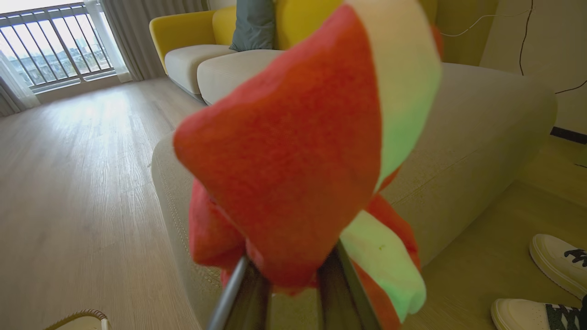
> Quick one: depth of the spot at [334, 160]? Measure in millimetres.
61 millimetres
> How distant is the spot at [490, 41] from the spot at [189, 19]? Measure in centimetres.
258 centimetres
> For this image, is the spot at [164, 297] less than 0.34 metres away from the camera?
No
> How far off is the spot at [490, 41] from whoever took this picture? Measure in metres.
1.10 metres
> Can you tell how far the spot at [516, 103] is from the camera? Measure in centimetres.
49 centimetres
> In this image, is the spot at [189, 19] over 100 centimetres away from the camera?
Yes
